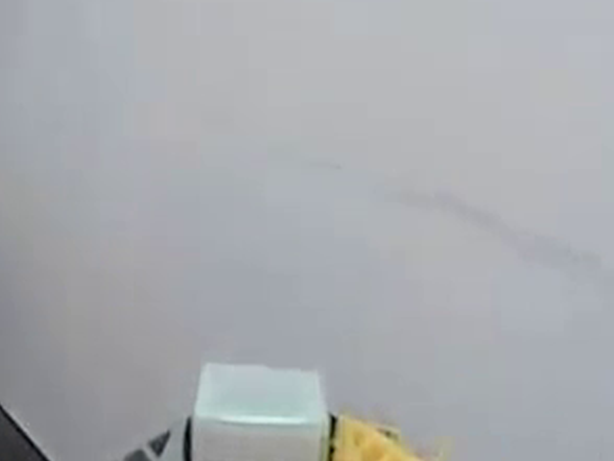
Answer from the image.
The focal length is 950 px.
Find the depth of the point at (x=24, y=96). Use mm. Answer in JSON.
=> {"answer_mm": 1199}
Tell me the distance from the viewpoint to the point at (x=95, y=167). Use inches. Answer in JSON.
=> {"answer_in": 42.8}
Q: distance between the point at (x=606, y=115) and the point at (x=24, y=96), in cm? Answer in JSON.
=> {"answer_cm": 78.0}
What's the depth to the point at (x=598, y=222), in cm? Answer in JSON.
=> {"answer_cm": 68.0}
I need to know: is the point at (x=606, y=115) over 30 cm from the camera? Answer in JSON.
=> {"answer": true}
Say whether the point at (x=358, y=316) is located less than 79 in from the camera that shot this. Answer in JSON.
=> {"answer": true}
